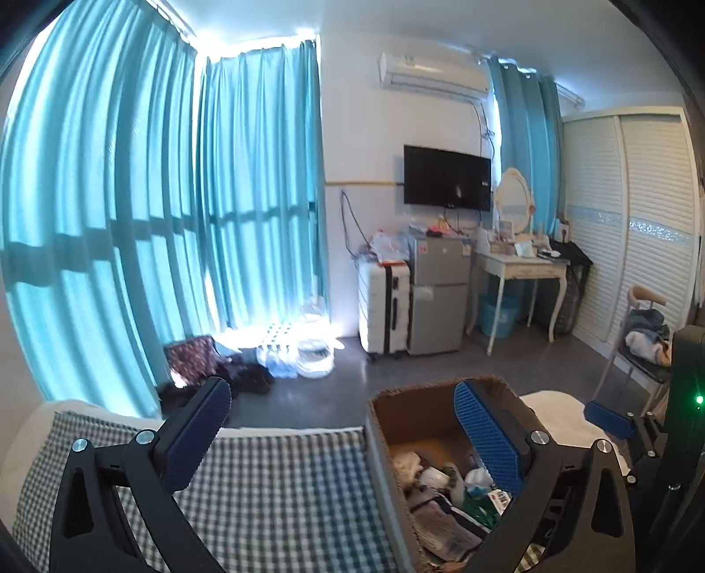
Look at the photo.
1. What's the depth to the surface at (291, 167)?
1.74 m
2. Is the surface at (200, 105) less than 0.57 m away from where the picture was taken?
No
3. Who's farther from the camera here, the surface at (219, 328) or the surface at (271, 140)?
The surface at (219, 328)
